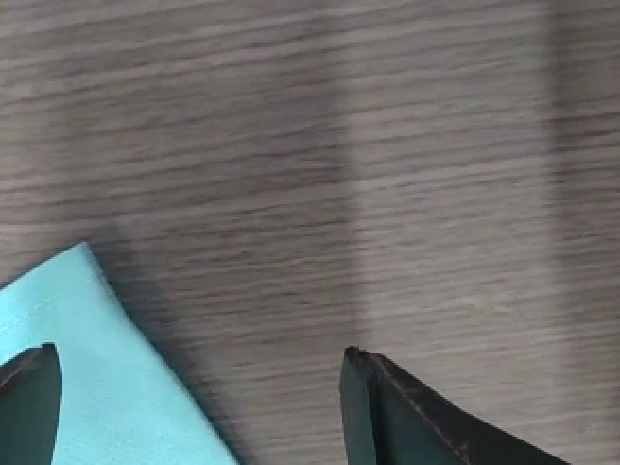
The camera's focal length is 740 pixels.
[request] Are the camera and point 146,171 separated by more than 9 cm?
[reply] yes
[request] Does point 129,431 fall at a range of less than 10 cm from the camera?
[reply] no
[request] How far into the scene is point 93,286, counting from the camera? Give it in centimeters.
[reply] About 17.1 cm.
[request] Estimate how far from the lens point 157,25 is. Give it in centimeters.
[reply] I'd say 16.5 cm.
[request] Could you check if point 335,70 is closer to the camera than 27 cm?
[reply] yes
